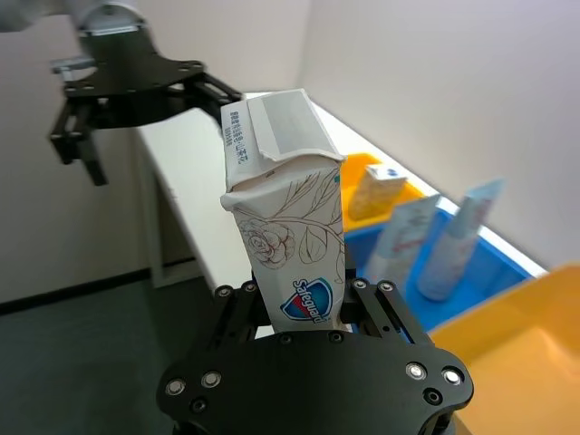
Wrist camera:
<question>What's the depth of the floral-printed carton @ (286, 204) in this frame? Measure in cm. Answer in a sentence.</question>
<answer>By my estimate, the floral-printed carton @ (286, 204) is 10.9 cm from the camera.</answer>
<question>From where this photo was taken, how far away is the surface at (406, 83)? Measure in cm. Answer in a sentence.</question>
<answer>In this image, the depth of the surface at (406, 83) is roughly 73.7 cm.</answer>
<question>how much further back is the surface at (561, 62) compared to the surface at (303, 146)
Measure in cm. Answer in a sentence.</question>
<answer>The extra depth of the surface at (561, 62) over the surface at (303, 146) is 38.4 cm.</answer>
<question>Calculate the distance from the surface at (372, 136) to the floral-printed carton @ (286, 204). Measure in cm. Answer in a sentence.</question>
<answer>Measured point to point, the surface at (372, 136) and the floral-printed carton @ (286, 204) are 80.5 cm apart.</answer>
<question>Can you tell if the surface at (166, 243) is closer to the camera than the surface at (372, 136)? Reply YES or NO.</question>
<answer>NO.</answer>
